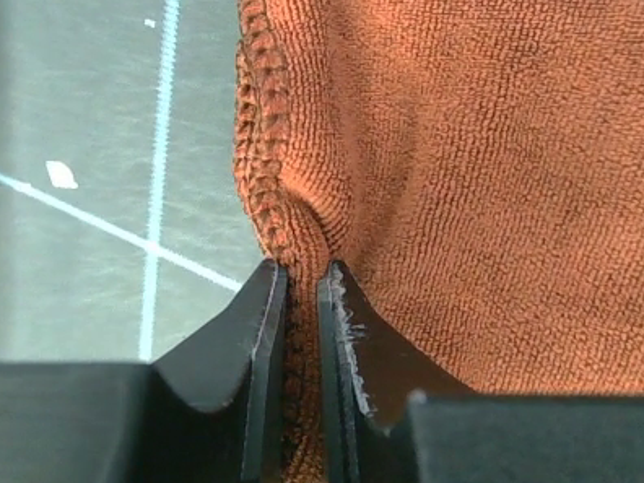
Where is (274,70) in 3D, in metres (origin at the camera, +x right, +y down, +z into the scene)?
(-0.010, -0.035, 0.129)

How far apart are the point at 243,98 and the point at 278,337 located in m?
0.056

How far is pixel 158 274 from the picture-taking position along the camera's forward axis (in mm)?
220

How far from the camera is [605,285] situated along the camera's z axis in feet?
0.458

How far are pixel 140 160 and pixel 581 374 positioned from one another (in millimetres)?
145

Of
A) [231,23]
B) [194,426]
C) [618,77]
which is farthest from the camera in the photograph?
[231,23]

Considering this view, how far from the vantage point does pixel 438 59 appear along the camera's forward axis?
13.5cm

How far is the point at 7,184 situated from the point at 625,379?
0.224 meters

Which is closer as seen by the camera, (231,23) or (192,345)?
(192,345)

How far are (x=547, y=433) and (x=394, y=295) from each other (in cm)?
11.5

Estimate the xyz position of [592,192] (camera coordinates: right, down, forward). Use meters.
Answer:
(0.058, -0.010, 0.135)

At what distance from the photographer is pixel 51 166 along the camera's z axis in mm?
231

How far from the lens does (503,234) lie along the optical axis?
14.2cm

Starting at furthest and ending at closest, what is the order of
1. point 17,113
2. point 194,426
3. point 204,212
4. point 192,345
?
1. point 17,113
2. point 204,212
3. point 192,345
4. point 194,426

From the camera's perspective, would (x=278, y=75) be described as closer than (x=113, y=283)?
Yes

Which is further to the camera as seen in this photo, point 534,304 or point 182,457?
point 534,304

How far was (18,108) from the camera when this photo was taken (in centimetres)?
23.0

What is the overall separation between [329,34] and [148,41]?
0.273 feet

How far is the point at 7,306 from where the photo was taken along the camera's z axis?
27.3cm

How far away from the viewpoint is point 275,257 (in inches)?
5.19

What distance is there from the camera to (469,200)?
14.1 centimetres

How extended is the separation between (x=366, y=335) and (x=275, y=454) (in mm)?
30

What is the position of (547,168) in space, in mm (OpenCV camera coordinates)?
(48, -16, 136)
